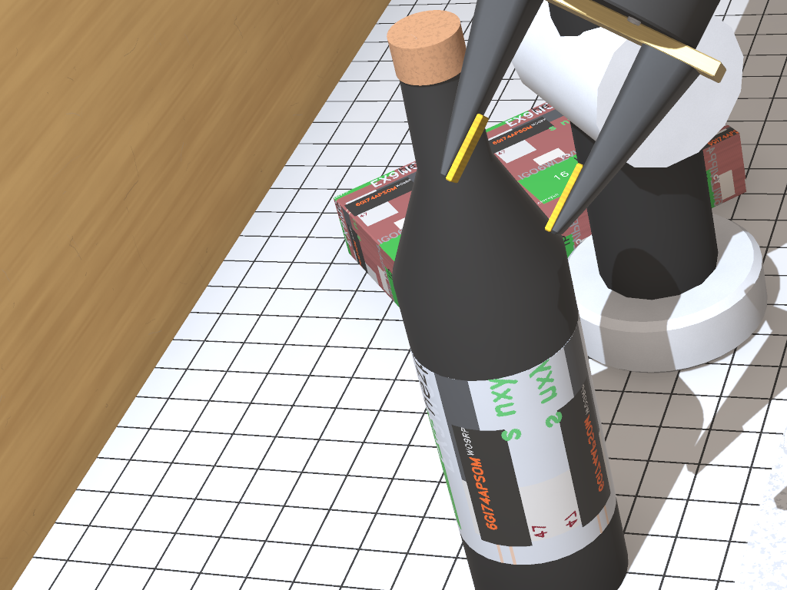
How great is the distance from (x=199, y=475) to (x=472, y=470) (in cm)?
23.9

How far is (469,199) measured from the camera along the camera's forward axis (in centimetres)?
82.1

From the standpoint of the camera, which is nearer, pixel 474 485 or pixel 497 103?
pixel 474 485

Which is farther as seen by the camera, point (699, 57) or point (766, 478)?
point (766, 478)

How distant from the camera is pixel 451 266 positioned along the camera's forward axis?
0.83 meters

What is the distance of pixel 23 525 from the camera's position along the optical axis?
3.442 ft

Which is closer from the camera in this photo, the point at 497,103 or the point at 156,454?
the point at 156,454

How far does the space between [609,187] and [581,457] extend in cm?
18.8

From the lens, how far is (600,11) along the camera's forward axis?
0.71m

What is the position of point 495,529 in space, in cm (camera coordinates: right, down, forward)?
(4.6, 10.7, 90.8)

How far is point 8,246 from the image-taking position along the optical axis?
102.8 centimetres

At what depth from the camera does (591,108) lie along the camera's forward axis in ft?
3.18

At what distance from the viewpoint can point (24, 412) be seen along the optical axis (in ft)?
3.44

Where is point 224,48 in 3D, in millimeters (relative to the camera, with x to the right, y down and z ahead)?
(-105, -154, 1241)

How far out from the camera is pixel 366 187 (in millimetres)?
1200

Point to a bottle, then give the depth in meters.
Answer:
(499,349), 0.843 meters

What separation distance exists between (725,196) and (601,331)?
0.16m

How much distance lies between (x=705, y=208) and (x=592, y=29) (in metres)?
0.13
